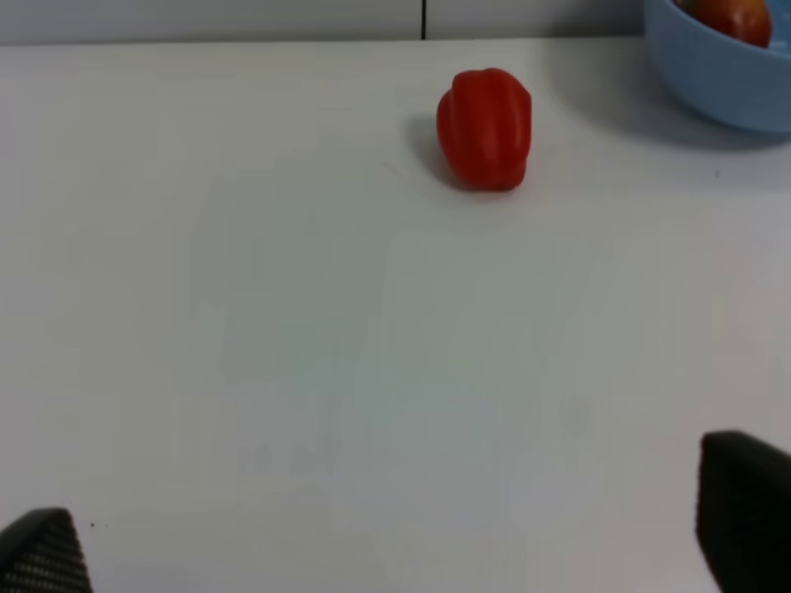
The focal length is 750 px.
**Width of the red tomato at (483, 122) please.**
6.6 centimeters

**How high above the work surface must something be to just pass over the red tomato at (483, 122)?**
6.4 centimeters

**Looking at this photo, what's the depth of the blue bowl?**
51.7 centimeters

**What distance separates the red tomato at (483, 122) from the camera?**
52.0 centimeters

